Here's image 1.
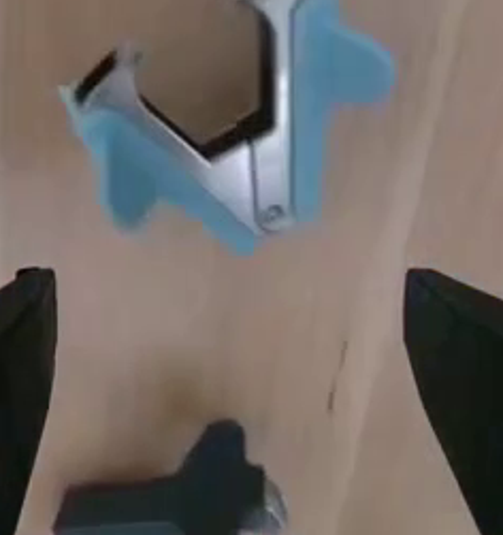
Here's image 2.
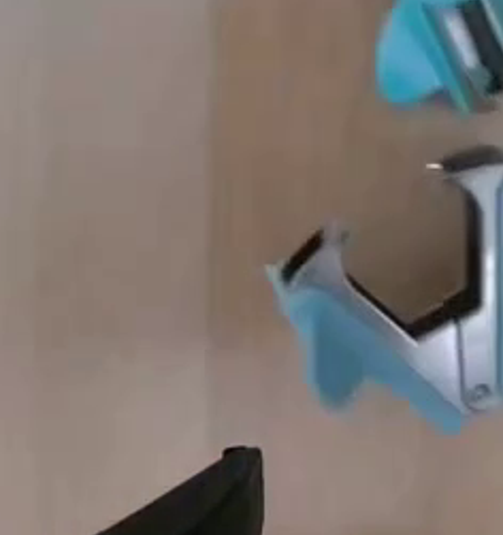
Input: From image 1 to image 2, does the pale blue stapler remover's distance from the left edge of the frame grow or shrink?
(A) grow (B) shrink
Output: (A)
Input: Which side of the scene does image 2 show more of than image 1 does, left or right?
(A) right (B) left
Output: (B)
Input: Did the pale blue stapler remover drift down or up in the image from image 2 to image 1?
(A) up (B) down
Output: (A)
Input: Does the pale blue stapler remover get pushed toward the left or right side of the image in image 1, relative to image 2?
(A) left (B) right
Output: (A)
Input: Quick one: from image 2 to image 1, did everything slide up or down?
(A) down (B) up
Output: (B)
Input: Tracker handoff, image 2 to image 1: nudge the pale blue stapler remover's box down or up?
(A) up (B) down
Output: (A)
